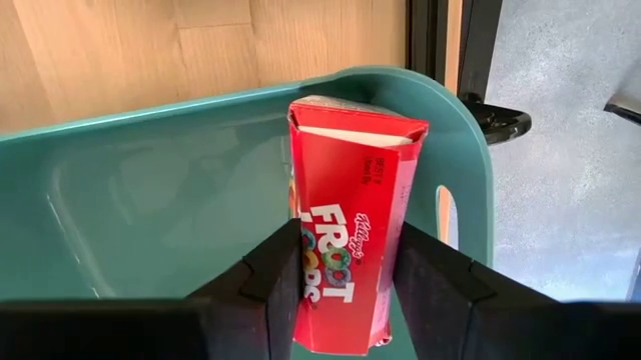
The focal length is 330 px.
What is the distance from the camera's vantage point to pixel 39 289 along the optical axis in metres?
0.20

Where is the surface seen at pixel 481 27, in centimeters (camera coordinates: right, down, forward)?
(29.3, -27.3, 58.2)

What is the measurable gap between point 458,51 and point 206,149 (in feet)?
0.59

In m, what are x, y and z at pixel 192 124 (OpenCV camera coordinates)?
(-0.084, -0.036, 0.218)

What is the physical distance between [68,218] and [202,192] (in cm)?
9.9

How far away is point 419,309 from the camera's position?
81mm

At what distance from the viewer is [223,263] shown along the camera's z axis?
0.26 meters

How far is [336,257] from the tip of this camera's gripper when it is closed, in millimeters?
19

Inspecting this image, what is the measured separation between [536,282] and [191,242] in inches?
59.73

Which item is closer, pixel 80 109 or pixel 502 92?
pixel 80 109

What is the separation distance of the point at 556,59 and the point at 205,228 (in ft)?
4.01

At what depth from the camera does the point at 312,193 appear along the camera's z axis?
86 millimetres

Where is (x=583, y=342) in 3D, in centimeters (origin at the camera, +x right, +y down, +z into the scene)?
(3.0, 1.9, 3.7)

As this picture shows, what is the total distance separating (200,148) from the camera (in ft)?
0.74

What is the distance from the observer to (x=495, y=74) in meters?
1.03

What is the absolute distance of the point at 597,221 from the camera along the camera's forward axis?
1.25 m

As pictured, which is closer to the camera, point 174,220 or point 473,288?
point 473,288

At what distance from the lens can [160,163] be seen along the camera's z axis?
226 millimetres

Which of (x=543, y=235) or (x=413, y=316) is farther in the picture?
(x=543, y=235)

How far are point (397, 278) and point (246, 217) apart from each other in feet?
0.55

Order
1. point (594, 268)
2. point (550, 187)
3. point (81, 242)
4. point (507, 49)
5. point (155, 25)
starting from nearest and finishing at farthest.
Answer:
point (155, 25) < point (81, 242) < point (507, 49) < point (550, 187) < point (594, 268)

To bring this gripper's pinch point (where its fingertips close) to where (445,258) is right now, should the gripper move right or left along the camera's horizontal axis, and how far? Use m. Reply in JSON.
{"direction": "right", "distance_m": 0.019}

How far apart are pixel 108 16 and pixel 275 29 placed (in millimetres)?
101

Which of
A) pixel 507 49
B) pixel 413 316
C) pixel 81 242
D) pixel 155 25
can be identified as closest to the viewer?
pixel 413 316

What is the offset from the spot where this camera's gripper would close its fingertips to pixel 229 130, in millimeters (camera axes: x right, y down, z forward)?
(-71, -52, 113)

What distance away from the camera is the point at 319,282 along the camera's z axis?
9.4 cm

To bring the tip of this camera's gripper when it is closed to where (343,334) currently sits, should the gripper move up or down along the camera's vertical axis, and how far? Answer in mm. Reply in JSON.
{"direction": "down", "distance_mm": 30}
